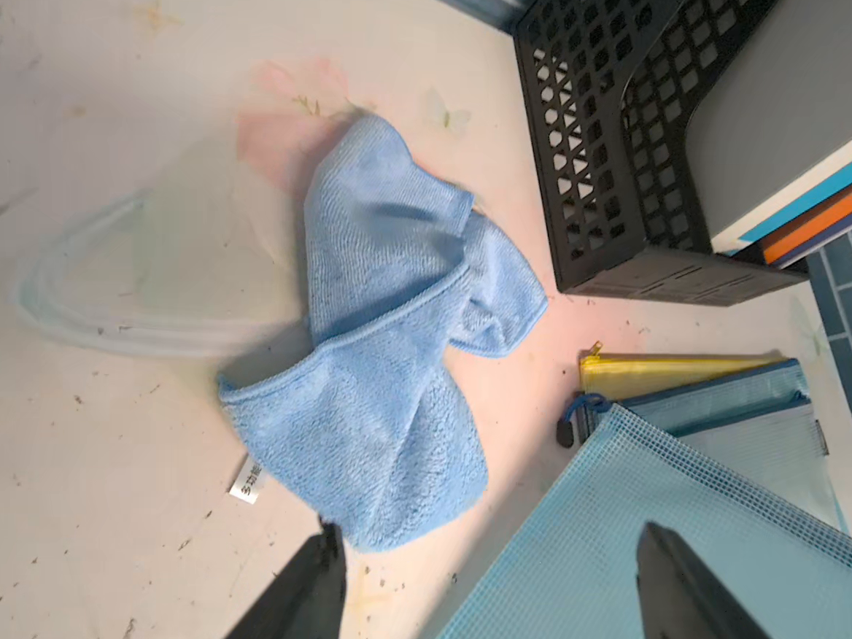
Camera distance of the file rack @ (608, 111) in m? Approximately 0.371 m.
What is the vertical displacement of the file rack @ (608, 111) from the gripper axis in the tool frame in m? Up 0.012 m.
My fingers vs the file rack @ (608, 111): how far apart, left to right in m? Right 0.089 m.
